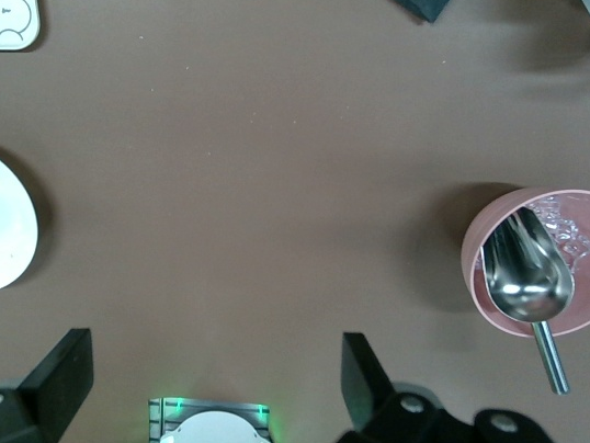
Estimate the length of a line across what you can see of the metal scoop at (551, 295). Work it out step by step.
True size ≈ 8.3 cm
Endpoints: (514, 320), (573, 281)
Apparent size = √((573 − 514)² + (320 − 281)²) = 71 px
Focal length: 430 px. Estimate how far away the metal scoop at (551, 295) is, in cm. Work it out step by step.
Distance = focal length × true size / apparent size = 430 × 8.3 / 71 = 50.3 cm
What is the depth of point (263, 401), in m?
0.683
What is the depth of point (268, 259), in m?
0.604
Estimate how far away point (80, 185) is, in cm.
57.2
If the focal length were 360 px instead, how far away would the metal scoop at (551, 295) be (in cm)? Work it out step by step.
Distance = focal length × true size / apparent size = 360 × 8.3 / 71 = 42.1 cm
